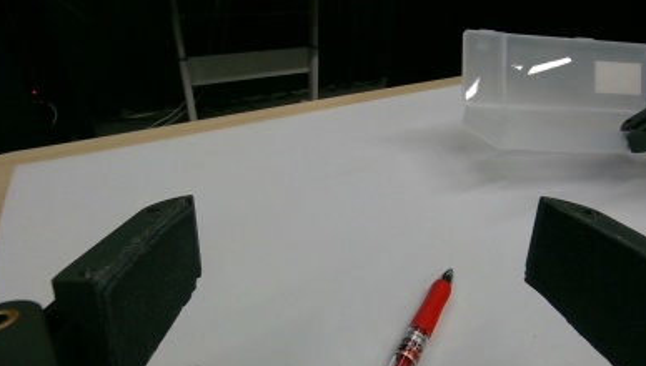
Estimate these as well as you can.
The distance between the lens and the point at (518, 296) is 8.6 inches.
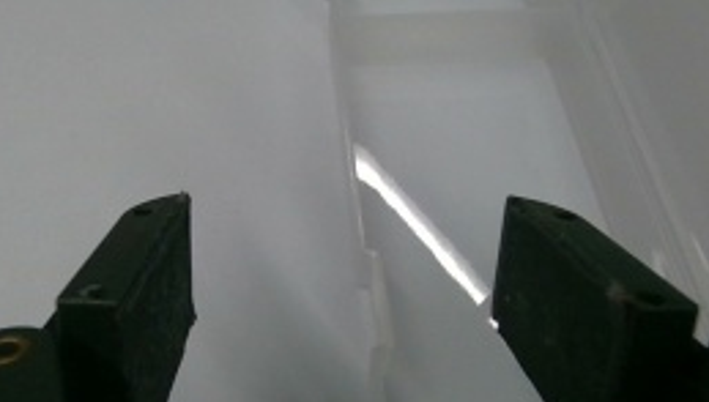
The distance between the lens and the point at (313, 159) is 6.7 inches.
